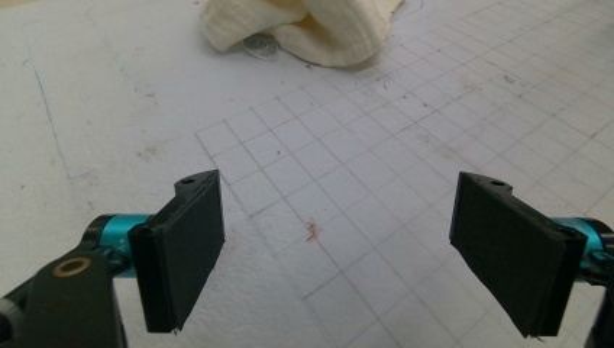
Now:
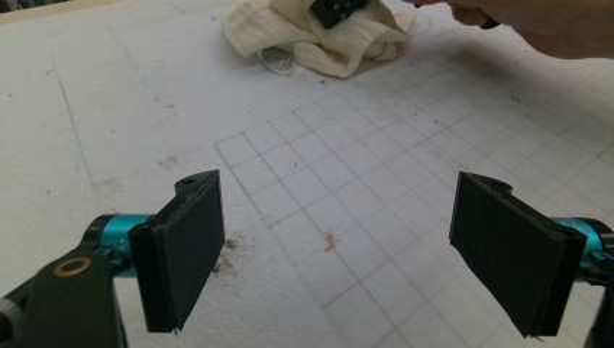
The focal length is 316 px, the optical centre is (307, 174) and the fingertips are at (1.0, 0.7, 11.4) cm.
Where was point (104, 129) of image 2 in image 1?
[81, 120]
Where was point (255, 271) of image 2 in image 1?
[234, 264]
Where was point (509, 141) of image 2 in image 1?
[500, 123]
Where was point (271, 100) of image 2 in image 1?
[254, 87]
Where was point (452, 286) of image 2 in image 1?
[438, 274]
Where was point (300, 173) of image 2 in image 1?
[283, 161]
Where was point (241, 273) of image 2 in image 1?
[219, 265]
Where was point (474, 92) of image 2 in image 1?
[465, 73]
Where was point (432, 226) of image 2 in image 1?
[418, 213]
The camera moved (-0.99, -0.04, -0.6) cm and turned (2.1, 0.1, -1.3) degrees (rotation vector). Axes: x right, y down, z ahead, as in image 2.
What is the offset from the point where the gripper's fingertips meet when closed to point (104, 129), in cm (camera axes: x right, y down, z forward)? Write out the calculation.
Same point in image 1: (81, 120)
Lens distortion: small, but the shift is too small to rely on once the turn is undone
Depth ≈ 20.6 cm
Right of the camera = (x - centre x) · depth / focal length = (104 - 307) · 20.6 / 316 = -13.2 cm
Down from the camera = (y - centre y) · depth / focal length = (129 - 174) · 20.6 / 316 = -2.9 cm
Offset = (right, down, depth) - fingertips = (-13.2, -2.9, 20.6) - (1.0, 0.7, 11.4) = (-14.2, -3.6, 9.2) cm
If I closed now, would that point be between the fingertips? no
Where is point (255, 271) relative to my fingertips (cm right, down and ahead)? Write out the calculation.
Same point in image 1: (234, 264)
Lens distortion: small
With the camera's turn undone = (234, 264) rotated by (-2.1, -0.1, 1.3) degrees = (230, 275)
Disparity in x = 230 - 255 = -25 px
Pixels from centre = 230 - 307 = -77 px
Depth = (focal length · move right - pixels from centre · move ahead) / disparity = (316 · (-0.99) - (-77) · (-0.6)) / (-25) = (-312.84 - 46.2) / (-25) = -359.04 / (-25) = 14.4 cm
Right of the camera = (x - centre x) · depth / focal length = (255 - 307) · 14.4 / 316 = -2.4 cm
Down from the camera = (y - centre y) · depth / focal length = (271 - 174) · 14.4 / 316 = 4.4 cm
Offset = (right, down, depth) - fingertips = (-2.4, 4.4, 14.4) - (1.0, 0.7, 11.4) = (-3.4, 3.7, 3.0) cm
If I closed now, would that point be between the fingertips? no
